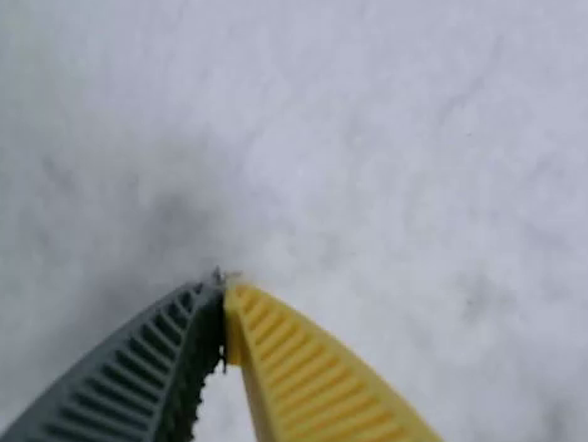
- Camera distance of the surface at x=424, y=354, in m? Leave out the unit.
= 0.144
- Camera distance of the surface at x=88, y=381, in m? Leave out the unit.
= 0.093
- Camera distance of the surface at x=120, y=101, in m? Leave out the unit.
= 0.137
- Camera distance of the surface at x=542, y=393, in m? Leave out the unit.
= 0.146
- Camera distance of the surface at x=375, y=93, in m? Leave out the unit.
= 0.142
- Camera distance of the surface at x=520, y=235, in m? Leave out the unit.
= 0.145
